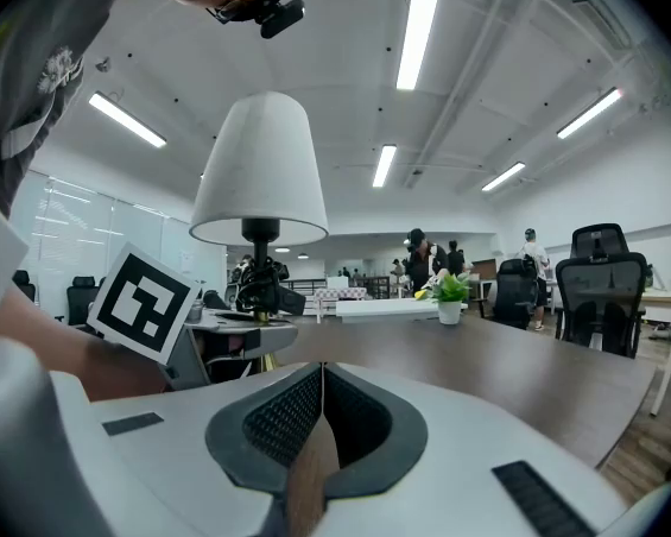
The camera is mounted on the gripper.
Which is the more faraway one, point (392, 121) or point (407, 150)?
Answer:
Point (407, 150).
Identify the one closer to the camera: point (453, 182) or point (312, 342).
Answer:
Point (312, 342).
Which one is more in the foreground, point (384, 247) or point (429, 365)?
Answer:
Point (429, 365).
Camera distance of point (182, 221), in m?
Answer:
2.96 m.
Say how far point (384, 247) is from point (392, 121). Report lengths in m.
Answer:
3.24 m.
